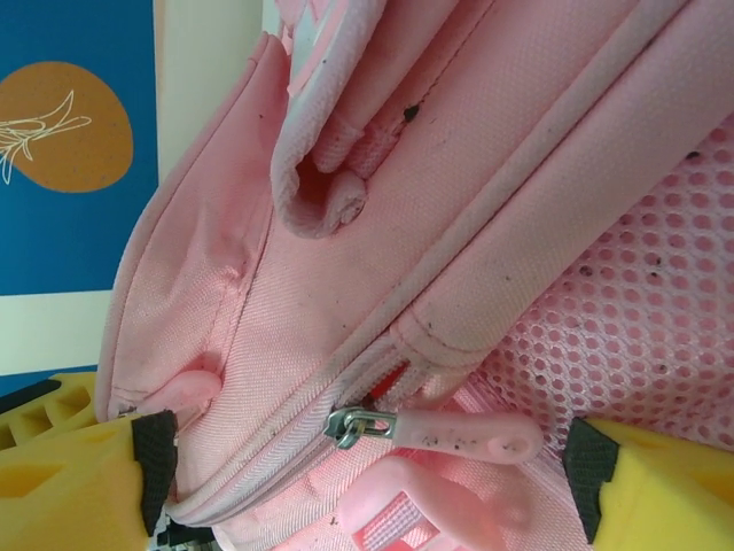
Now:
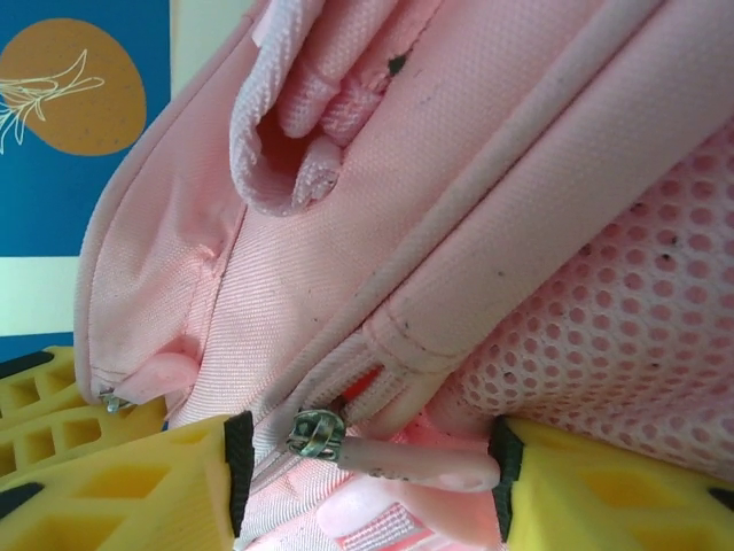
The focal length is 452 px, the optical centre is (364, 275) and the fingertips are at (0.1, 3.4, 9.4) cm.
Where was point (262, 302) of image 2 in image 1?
[289, 314]
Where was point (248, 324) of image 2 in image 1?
[276, 335]
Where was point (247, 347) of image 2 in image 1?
[276, 355]
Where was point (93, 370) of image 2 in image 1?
[114, 390]
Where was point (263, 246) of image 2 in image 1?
[290, 265]
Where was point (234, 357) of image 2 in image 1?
[263, 366]
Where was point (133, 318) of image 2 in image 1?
[160, 336]
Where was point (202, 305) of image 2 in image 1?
[225, 322]
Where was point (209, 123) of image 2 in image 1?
[228, 156]
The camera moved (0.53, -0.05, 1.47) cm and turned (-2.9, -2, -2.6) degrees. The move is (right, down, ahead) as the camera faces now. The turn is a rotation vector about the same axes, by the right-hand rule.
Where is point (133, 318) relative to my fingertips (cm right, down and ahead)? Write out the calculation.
Same point in image 1: (160, 336)
Lens distortion: small
Without the rotation = (160, 336) rotated by (2.9, 2, 2.6) degrees = (178, 303)
Parallax in x = 178 - 133 = 45 px
Pixels from centre = 178 - 364 = -186 px
Depth = (focal length * move right - pixels from centre * move ahead) / parallax = (452 * 0.53 - (-186) * 1.47) / 45 = (239.56 - (-273.42)) / 45 = 512.98 / 45 = 11.4 cm
Right of the camera = (x - centre x) * depth / focal length = (133 - 364) * 11.4 / 452 = -5.8 cm
Down from the camera = (y - centre y) * depth / focal length = (318 - 275) * 11.4 / 452 = 1.1 cm
From the fingertips = (right, down, depth) - fingertips = (-5.8, 1.1, 11.4) - (0.1, 3.4, 9.4) = (-5.9, -2.3, 2.0) cm
Between the fingers? no
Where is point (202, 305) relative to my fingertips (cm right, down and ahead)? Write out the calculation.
Same point in image 1: (225, 322)
Lens distortion: small
Without the rotation = (225, 322) rotated by (2.9, 2, 2.6) degrees = (241, 293)
Parallax in x = 241 - 202 = 39 px
Pixels from centre = 241 - 364 = -123 px
Depth = (focal length * move right - pixels from centre * move ahead) / parallax = (452 * 0.53 - (-123) * 1.47) / 39 = (239.56 - (-180.81)) / 39 = 420.37 / 39 = 10.8 cm
Right of the camera = (x - centre x) * depth / focal length = (202 - 364) * 10.8 / 452 = -3.9 cm
Down from the camera = (y - centre y) * depth / focal length = (305 - 275) * 10.8 / 452 = 0.7 cm
From the fingertips = (right, down, depth) - fingertips = (-3.9, 0.7, 10.8) - (0.1, 3.4, 9.4) = (-4.0, -2.7, 1.4) cm
Between the fingers? no
